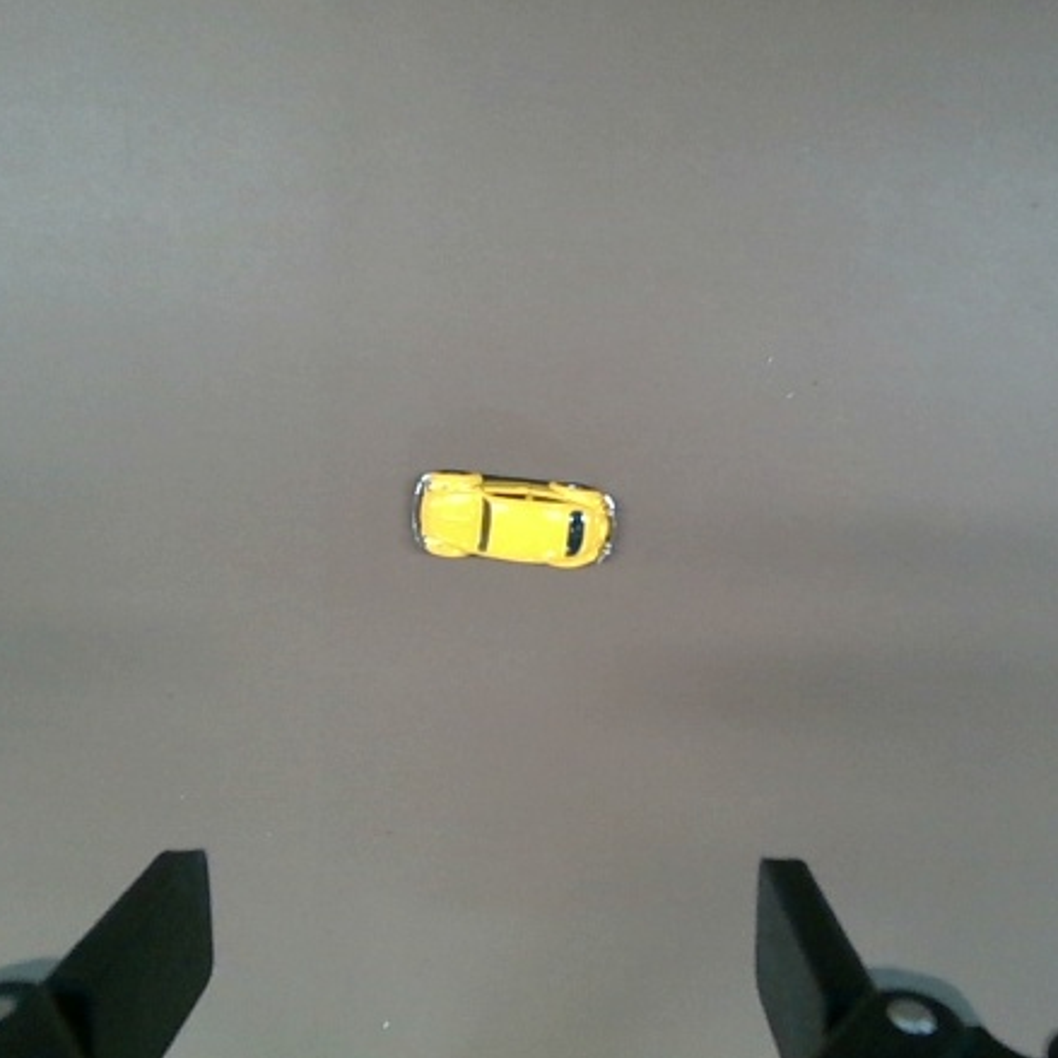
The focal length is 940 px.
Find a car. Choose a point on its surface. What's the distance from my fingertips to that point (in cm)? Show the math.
Where the fingertips would meet: pixel (491, 878), depth ~ 16.4 cm
Car: pixel (516, 519), depth ~ 50.4 cm
Ahead = object depth - fingertip depth = 50.4 - 16.4 = 34.0 cm
Right of the fingertips ~ -0.9 cm
Down from the fingertips ~ -7.0 cm
Total distance = sqrt(ahead**2 + right**2 + down**2) = sqrt(34.0**2 + (-0.9)**2 + (-7.0)**2) = 34.7 cm
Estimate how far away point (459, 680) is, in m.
0.558
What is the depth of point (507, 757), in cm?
57.0
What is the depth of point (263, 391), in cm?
51.7
